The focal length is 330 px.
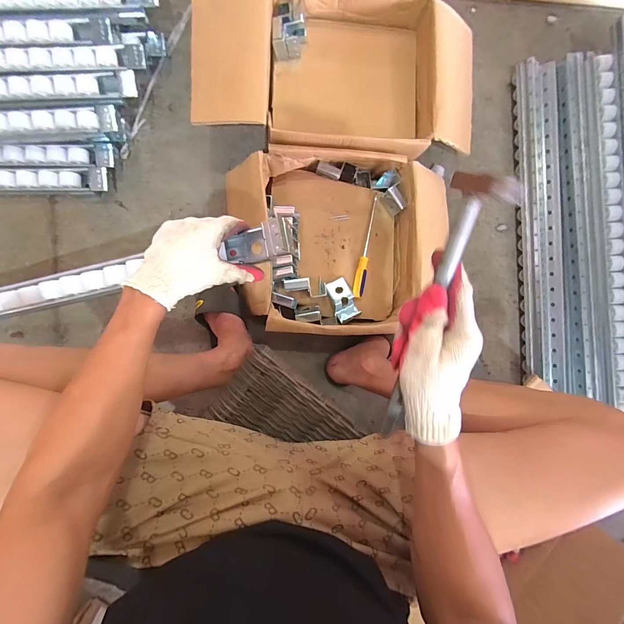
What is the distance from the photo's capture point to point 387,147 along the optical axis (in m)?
0.63

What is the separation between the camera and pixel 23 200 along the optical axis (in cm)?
64.5

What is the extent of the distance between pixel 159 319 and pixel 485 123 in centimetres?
88.5

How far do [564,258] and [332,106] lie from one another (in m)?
0.64

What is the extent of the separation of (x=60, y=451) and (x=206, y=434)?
16.2 cm

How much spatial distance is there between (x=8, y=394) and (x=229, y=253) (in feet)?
0.94

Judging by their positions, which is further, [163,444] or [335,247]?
[335,247]

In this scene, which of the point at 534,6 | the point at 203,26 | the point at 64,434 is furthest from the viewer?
the point at 534,6

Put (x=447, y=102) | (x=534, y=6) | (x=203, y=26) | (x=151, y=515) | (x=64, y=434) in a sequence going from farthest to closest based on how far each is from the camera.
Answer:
1. (x=534, y=6)
2. (x=447, y=102)
3. (x=203, y=26)
4. (x=151, y=515)
5. (x=64, y=434)

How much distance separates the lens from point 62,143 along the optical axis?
61.4cm

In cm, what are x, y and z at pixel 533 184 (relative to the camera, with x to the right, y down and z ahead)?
(52.0, -29.9, 76.7)

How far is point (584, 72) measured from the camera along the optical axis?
2.492 ft

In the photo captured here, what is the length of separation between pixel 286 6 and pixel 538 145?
64.9 cm

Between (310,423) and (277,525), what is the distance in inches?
6.65

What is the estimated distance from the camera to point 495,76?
817 mm

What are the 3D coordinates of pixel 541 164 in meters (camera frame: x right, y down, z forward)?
(0.554, -0.357, 0.790)

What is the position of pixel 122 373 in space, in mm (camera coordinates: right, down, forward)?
(-196, 64, 338)

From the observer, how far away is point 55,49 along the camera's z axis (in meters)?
0.58

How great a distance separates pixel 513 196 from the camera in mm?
790

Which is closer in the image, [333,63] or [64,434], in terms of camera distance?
[64,434]

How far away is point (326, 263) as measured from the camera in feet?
2.21

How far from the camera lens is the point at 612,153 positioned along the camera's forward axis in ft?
2.38

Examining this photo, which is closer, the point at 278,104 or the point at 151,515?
the point at 151,515
